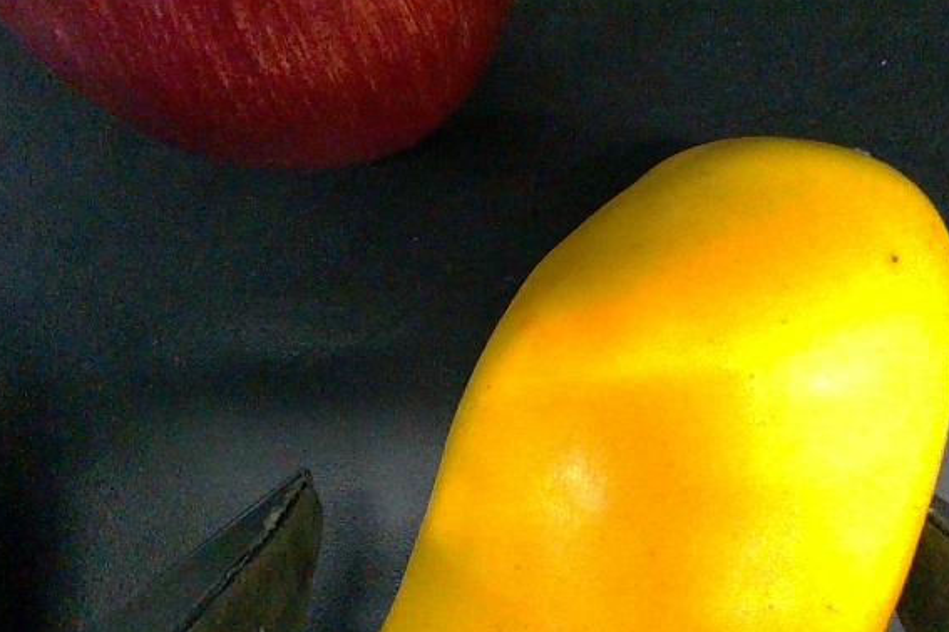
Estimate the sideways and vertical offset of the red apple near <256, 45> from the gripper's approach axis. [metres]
Left by 0.039 m / up by 0.061 m

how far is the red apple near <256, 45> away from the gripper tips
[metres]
Approx. 0.072 m

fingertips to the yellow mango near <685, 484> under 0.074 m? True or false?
True

